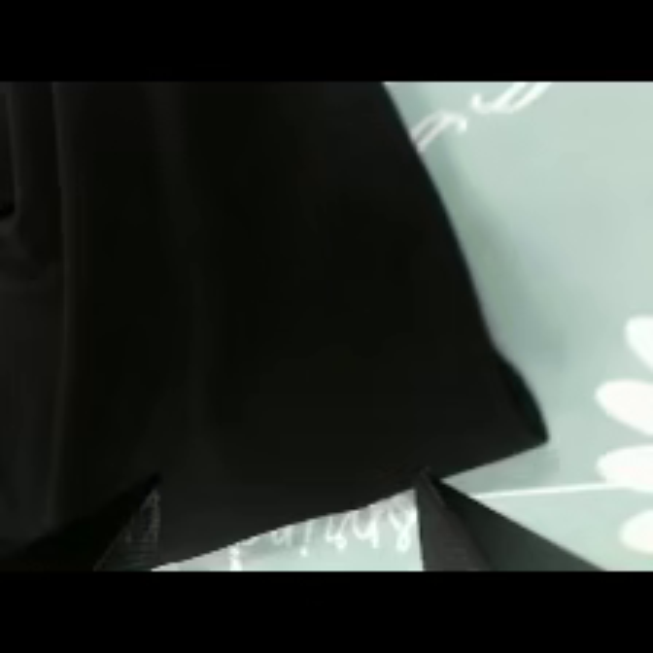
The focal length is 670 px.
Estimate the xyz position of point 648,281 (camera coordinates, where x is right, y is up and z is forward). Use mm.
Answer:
(95, 21, 175)

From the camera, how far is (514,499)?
0.689 ft

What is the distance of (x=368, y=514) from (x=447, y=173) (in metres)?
0.127

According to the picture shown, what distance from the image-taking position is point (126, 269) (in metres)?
0.262

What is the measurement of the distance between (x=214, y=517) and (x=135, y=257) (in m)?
0.116

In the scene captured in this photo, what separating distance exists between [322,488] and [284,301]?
0.072 m

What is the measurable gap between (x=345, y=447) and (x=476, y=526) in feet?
0.285

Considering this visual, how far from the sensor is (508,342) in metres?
0.200

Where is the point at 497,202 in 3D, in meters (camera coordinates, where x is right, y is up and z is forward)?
(0.062, 0.046, 0.193)

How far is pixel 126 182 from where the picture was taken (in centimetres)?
25.5

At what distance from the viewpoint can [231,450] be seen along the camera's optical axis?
0.271 m

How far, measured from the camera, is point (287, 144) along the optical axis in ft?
0.739

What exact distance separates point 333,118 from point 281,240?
0.045 metres

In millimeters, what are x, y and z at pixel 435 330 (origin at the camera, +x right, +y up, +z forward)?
(47, 10, 207)

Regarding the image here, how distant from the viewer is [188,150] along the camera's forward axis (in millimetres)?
246

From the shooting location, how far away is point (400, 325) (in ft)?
0.704

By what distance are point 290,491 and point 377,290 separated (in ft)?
0.300

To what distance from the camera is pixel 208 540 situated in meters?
0.302
